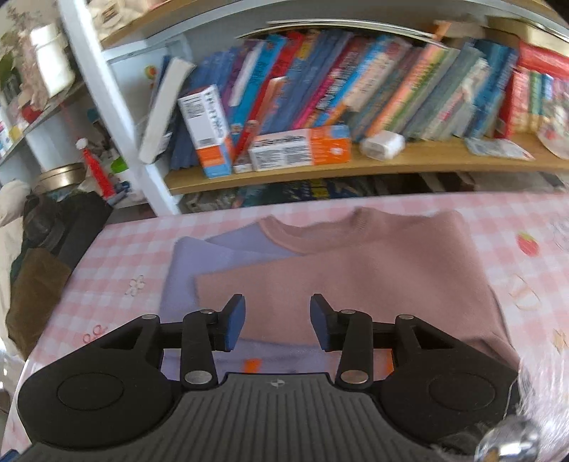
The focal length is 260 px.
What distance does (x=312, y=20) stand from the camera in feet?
0.85

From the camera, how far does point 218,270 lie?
0.976ft

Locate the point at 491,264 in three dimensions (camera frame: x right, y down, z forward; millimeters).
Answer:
(250, 32, 230)

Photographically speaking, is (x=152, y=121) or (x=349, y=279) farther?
(x=152, y=121)

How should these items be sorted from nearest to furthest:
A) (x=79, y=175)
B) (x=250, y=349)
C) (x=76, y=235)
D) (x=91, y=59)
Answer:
(x=250, y=349) → (x=91, y=59) → (x=76, y=235) → (x=79, y=175)

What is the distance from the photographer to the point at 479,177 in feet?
1.31

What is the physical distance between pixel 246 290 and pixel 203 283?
0.05m

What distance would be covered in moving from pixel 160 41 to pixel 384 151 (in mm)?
426

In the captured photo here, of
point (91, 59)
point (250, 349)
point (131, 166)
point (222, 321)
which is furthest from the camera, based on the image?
point (131, 166)

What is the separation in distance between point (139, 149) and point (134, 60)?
0.670 ft

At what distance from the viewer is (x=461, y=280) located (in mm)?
204

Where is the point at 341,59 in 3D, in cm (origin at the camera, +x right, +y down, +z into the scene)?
(9.5, -25.1, 30.8)

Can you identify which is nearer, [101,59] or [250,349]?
[250,349]

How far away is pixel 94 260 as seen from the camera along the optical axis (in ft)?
1.39

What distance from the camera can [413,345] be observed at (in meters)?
0.07

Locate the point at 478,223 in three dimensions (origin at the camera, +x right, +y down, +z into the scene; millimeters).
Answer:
(269, -18, 277)

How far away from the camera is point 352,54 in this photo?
297 millimetres

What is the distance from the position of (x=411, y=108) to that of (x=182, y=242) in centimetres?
38.9

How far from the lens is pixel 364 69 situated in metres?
0.31

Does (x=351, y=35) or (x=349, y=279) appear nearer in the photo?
(x=349, y=279)

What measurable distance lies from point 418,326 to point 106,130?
29.47 inches

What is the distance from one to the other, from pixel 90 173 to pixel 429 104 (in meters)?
0.75

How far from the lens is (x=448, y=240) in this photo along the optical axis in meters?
0.23
